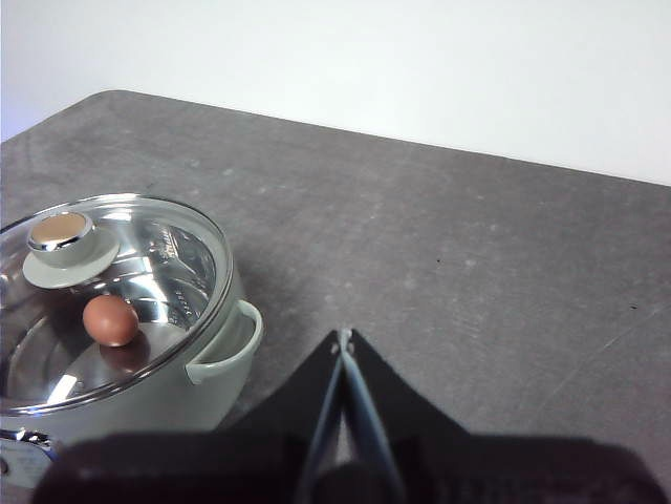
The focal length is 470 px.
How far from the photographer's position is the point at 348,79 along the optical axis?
82.0cm

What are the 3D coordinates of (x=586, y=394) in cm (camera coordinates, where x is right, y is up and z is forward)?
(23.5, -13.9, 46.0)

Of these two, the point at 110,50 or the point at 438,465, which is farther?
the point at 110,50

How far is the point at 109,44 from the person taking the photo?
95.6cm

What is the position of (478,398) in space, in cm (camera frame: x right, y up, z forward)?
(13.0, -14.3, 45.8)

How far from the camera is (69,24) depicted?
3.142 feet

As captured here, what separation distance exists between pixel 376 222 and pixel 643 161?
42.4cm

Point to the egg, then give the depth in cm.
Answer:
[110,318], 42.1 cm

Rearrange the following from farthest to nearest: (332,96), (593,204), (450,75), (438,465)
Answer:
(332,96) > (450,75) > (593,204) > (438,465)

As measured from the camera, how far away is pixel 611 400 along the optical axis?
454 mm

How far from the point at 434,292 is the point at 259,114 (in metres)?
0.551

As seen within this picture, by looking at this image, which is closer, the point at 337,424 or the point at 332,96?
the point at 337,424

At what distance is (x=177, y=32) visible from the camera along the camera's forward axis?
2.904 feet

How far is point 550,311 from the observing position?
53.8 cm

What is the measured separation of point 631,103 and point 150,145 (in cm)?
76.9

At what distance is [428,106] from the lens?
797 mm

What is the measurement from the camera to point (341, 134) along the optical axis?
2.821ft

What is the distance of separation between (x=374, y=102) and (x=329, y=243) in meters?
0.323
